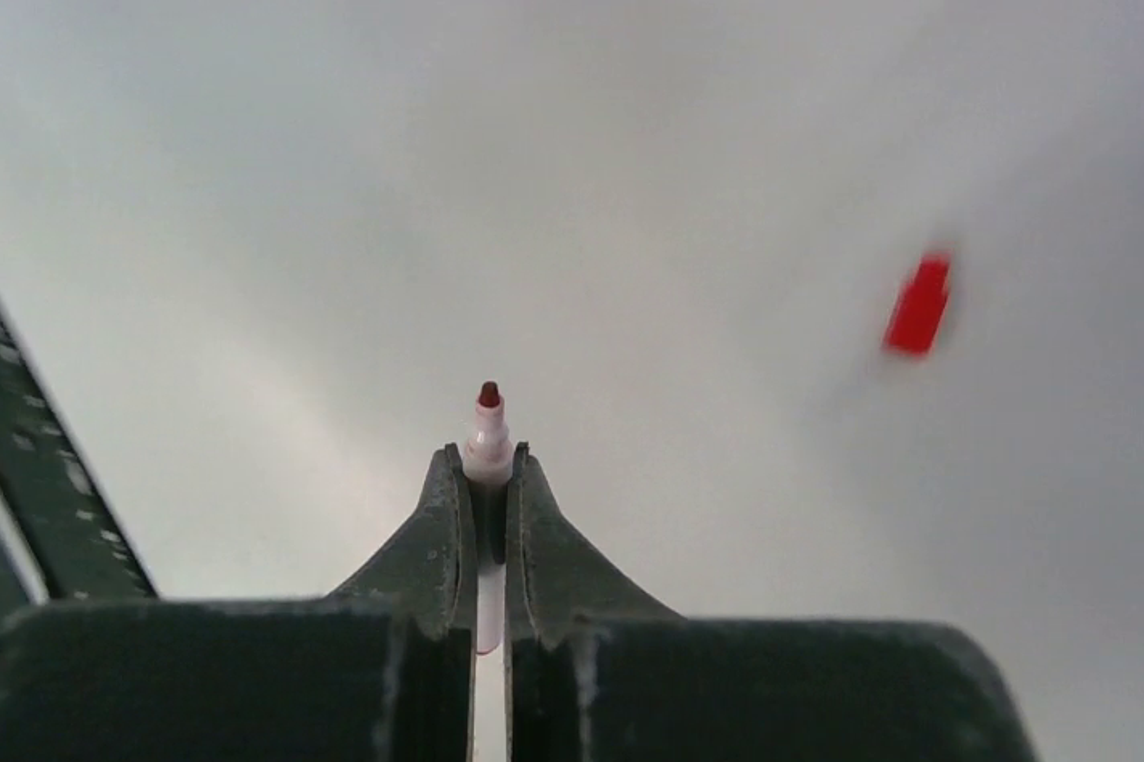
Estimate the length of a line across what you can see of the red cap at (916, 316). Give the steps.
Actual size: about 3.7 cm
Edge pixels: (903, 355), (940, 252)
Size in pixels = sqrt((940 - 903)^2 + (355 - 252)^2) = 109 px
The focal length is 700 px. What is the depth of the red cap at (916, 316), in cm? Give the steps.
Depth = focal length * actual size / size in pixels = 700 * 3.7 / 109 = 23.8 cm
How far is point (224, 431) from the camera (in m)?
0.315
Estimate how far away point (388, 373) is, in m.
0.294
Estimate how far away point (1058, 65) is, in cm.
23.2
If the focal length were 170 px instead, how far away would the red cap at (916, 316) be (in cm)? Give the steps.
Depth = focal length * actual size / size in pixels = 170 * 3.7 / 109 = 5.8 cm
